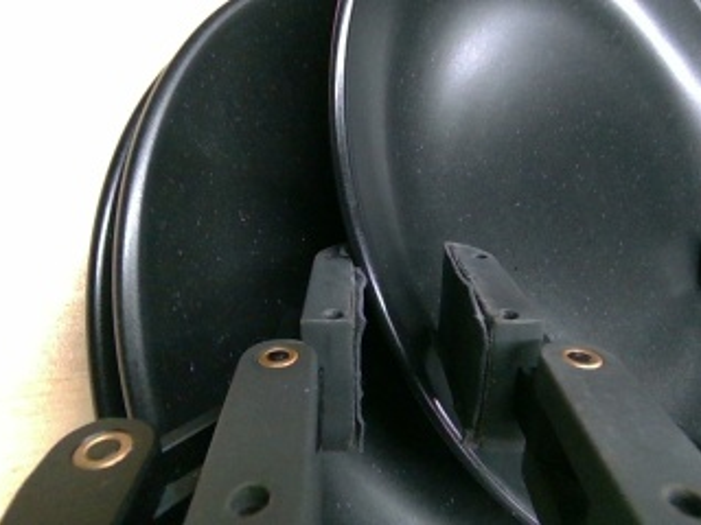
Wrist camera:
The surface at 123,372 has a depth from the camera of 9 centimeters.
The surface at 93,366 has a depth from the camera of 10 centimeters.
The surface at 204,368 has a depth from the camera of 9 centimeters.
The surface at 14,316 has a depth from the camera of 10 centimeters.
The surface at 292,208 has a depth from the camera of 12 centimeters.
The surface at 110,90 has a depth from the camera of 12 centimeters.
